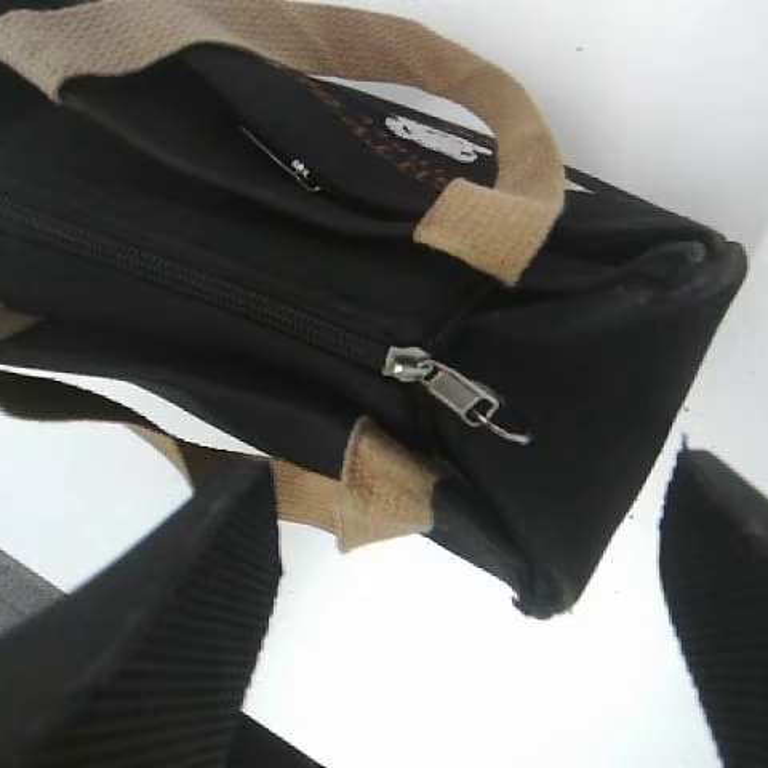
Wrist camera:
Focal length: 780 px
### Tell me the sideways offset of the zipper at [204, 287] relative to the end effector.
6.0cm to the left

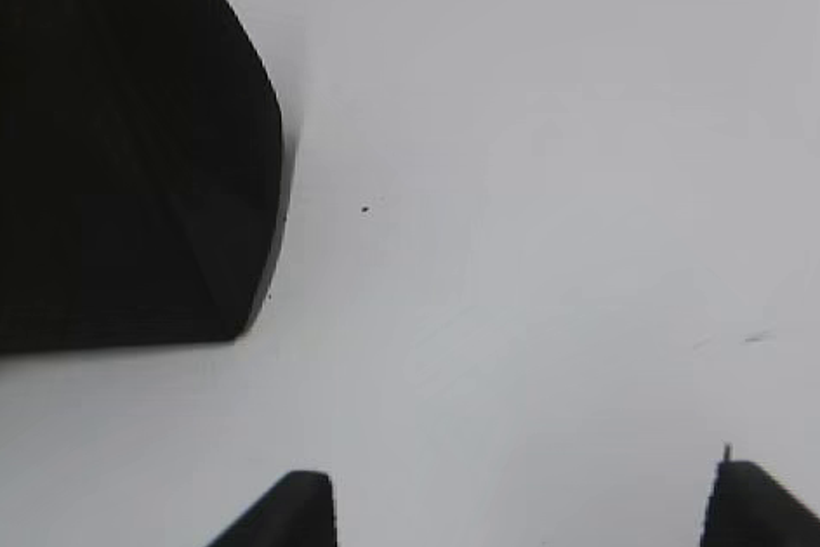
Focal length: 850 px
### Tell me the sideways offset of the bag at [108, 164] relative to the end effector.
15.6cm to the left

